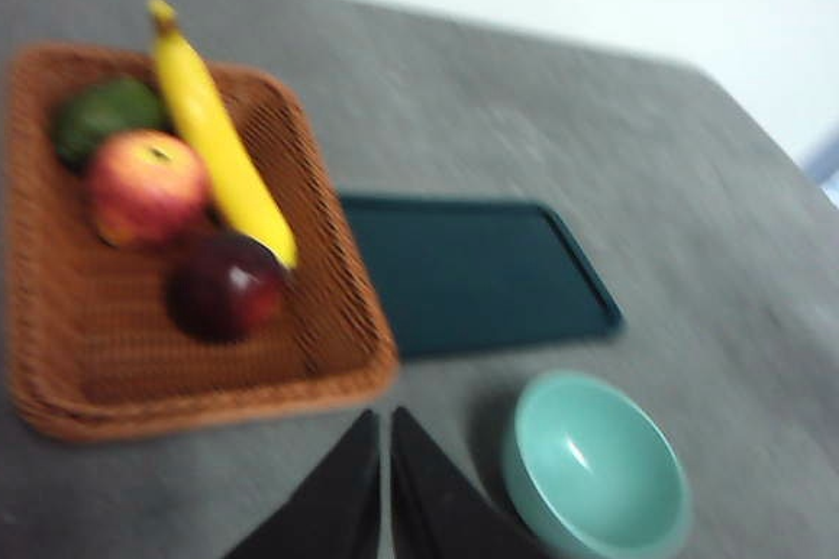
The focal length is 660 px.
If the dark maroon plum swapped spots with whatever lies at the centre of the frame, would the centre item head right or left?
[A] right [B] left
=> B
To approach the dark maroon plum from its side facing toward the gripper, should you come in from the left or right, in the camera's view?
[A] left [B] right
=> B
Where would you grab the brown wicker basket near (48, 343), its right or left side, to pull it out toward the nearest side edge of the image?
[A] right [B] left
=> B
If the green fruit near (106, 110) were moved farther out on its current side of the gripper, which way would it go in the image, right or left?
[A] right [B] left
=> B
